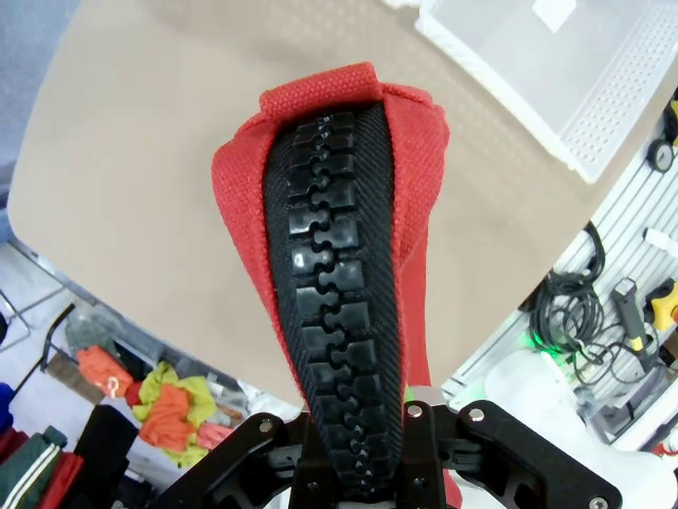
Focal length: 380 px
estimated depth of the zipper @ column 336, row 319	73 millimeters
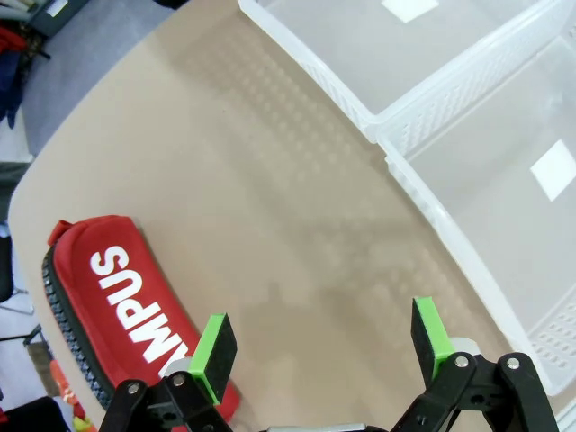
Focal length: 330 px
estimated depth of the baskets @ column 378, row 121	181 millimeters
